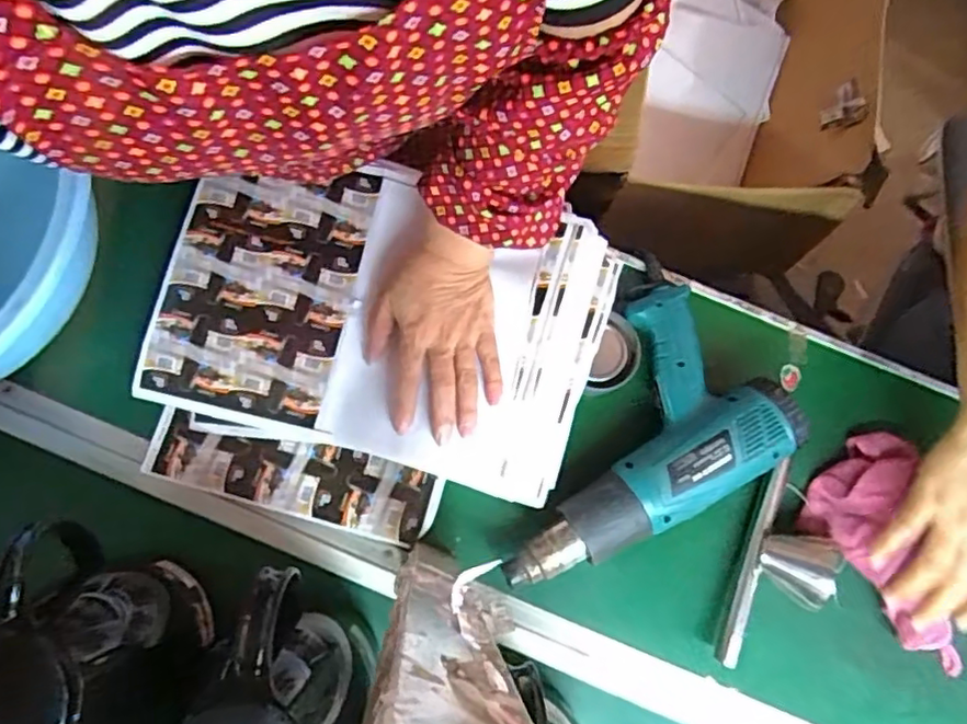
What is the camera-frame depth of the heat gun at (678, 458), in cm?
58.4
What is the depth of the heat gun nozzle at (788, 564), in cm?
57.7
